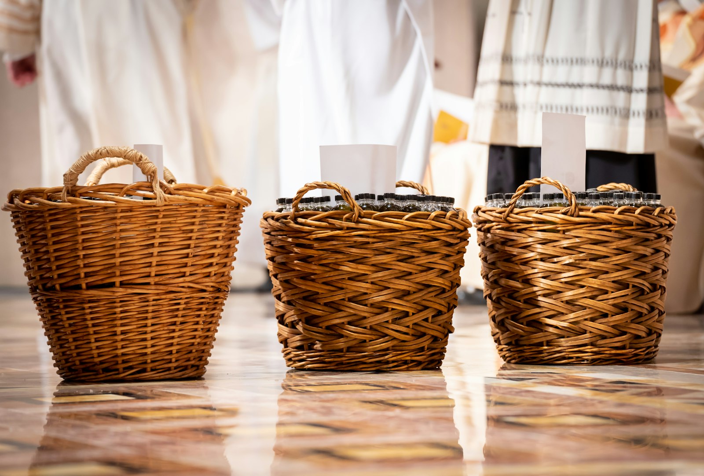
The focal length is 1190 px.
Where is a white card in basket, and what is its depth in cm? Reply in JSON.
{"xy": [563, 151], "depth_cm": 250.2}
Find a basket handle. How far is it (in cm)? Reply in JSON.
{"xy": [119, 154], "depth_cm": 221.9}
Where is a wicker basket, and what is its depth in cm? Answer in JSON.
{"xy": [364, 283], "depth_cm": 226.7}
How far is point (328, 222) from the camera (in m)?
2.28
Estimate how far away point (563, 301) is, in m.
2.37
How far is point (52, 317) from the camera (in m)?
2.25
